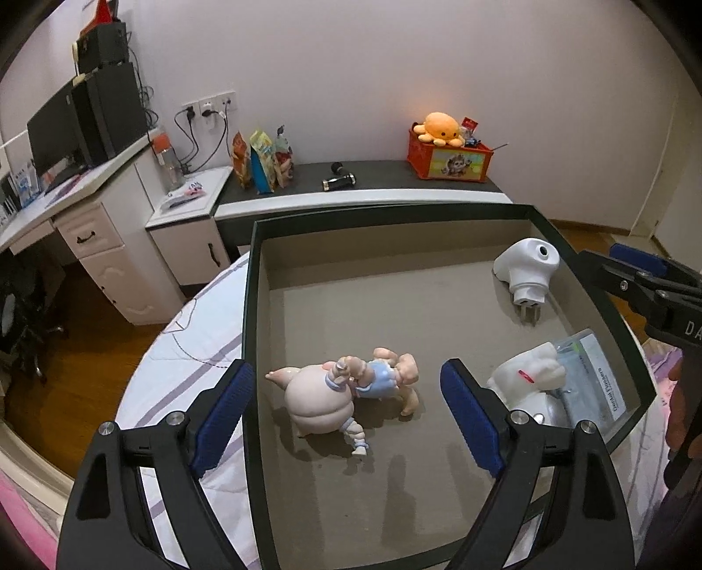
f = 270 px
What distance separates pixel 144,211 from pixel 250,134?
A) 44 inches B) 31 inches C) 15 inches D) 21 inches
Answer: D) 21 inches
I need to know if pixel 144,211 is closer than 20 inches to the camera.
A) No B) Yes
Answer: A) No
Report the depth difference of pixel 188,273 with respect to pixel 143,413.
A) 152 inches B) 35 inches C) 73 inches D) 318 inches
Answer: B) 35 inches
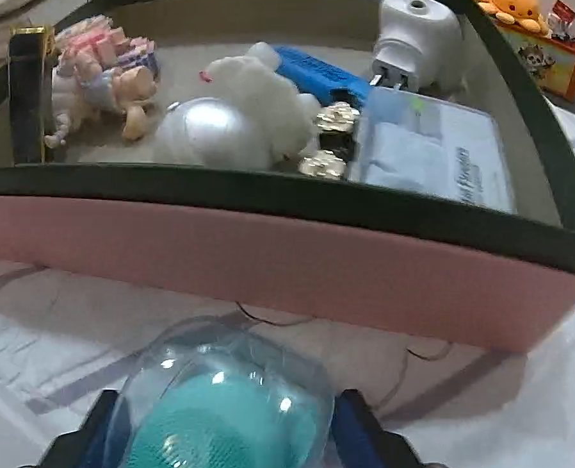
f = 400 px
What distance separates pixel 561,286 from pixel 146,434? Round it.
Answer: 5 inches
I need to know if pixel 349,216 is closer than 9 inches to the camera.
A) Yes B) No
Answer: A) Yes
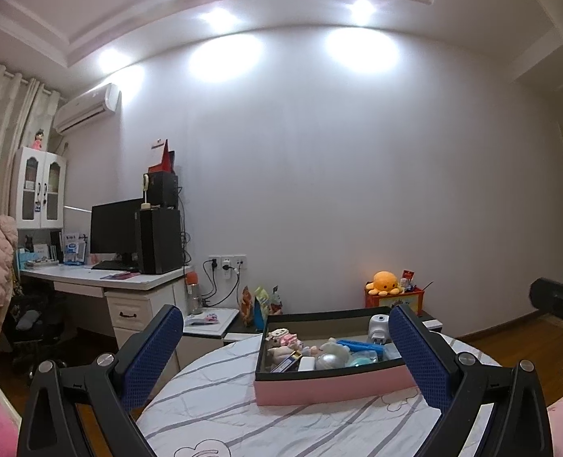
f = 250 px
What distance separates pixel 170,102 from pixel 95,302?
A) 133 inches B) 71 inches C) 38 inches D) 250 inches
Answer: B) 71 inches
I need to know if pixel 448,312 is closer than 100 inches to the camera.
A) Yes B) No
Answer: A) Yes
